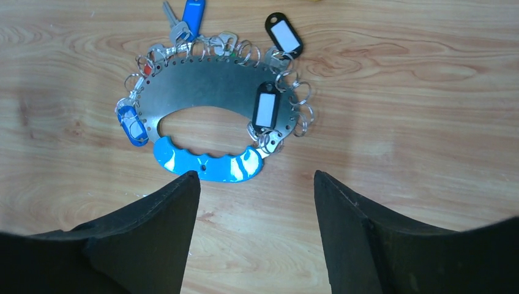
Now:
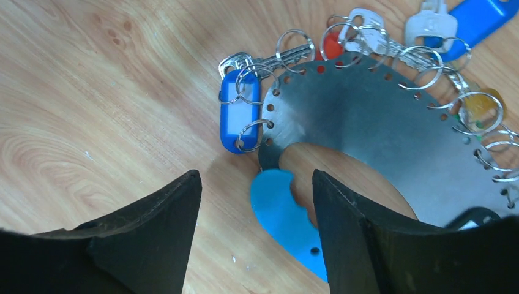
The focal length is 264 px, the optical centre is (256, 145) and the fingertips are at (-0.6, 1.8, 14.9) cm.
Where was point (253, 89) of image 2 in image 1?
[131, 112]
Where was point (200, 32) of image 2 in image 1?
[103, 105]
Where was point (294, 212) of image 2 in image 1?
[179, 153]
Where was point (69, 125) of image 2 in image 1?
[76, 185]
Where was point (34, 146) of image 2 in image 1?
[69, 206]
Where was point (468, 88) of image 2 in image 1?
[211, 39]
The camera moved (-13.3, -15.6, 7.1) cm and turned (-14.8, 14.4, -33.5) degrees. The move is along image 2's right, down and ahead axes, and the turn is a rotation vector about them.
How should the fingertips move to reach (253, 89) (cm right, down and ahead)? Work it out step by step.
Same point in image 1: (131, 112)
Lens distortion: small
Without the rotation = (131, 112) rotated by (14.8, -14.4, 33.5) degrees = (96, -77)
Shift in y = -77 - 89 = -166 px
Pixels from centre = -77 - 145 = -222 px
Depth = (focal length * move down - pixels from centre * move ahead) / shift = (264 * (-15.6) - (-222) * 7.1) / (-166) = (-4118.4 - (-1576.2)) / (-166) = -2542.2 / (-166) = 15.3 cm
Right of the camera = (x - centre x) * depth / focal length = (253 - 256) * 15.3 / 264 = -0.2 cm
Down from the camera = (y - centre y) * depth / focal length = (89 - 145) * 15.3 / 264 = -3.2 cm
From the fingertips = (right, down, depth) - fingertips = (-0.2, -3.2, 15.3) - (-0.6, 1.8, 14.9) = (0.4, -5.0, 0.4) cm
Between the fingers? no
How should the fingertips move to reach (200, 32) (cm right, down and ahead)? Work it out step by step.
Same point in image 1: (103, 105)
Lens distortion: small
Without the rotation = (103, 105) rotated by (14.8, -14.4, 33.5) degrees = (62, -115)
Shift in y = -115 - 32 = -147 px
Pixels from centre = -115 - 145 = -260 px
Depth = (focal length * move down - pixels from centre * move ahead) / shift = (264 * (-15.6) - (-260) * 7.1) / (-147) = (-4118.4 - (-1846)) / (-147) = -2272.4 / (-147) = 15.5 cm
Right of the camera = (x - centre x) * depth / focal length = (200 - 256) * 15.5 / 264 = -3.3 cm
Down from the camera = (y - centre y) * depth / focal length = (32 - 145) * 15.5 / 264 = -6.6 cm
From the fingertips = (right, down, depth) - fingertips = (-3.3, -6.6, 15.5) - (-0.6, 1.8, 14.9) = (-2.7, -8.4, 0.6) cm
Between the fingers? no
